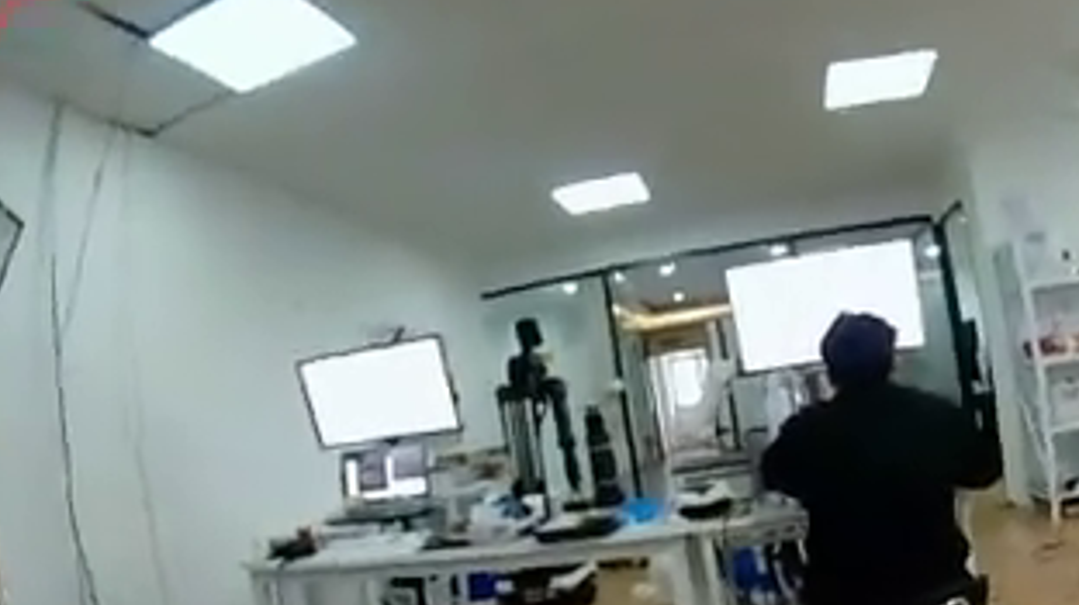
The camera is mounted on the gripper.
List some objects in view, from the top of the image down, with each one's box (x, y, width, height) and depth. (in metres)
computer monitor: [726, 239, 201, 134]; 2.291 m
computer monitor: [297, 335, 163, 114]; 2.588 m
computer monitor: [342, 443, 87, 62]; 2.662 m

